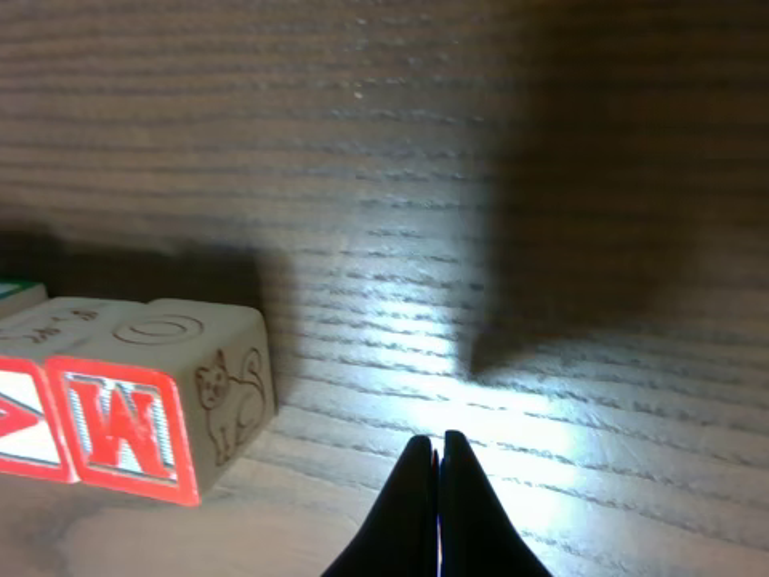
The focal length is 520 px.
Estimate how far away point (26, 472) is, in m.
0.11
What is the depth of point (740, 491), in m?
0.10
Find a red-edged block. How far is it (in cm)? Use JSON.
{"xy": [120, 411], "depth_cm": 9.5}
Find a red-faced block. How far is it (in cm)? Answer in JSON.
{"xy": [164, 383], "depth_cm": 9.1}
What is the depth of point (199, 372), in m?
0.10
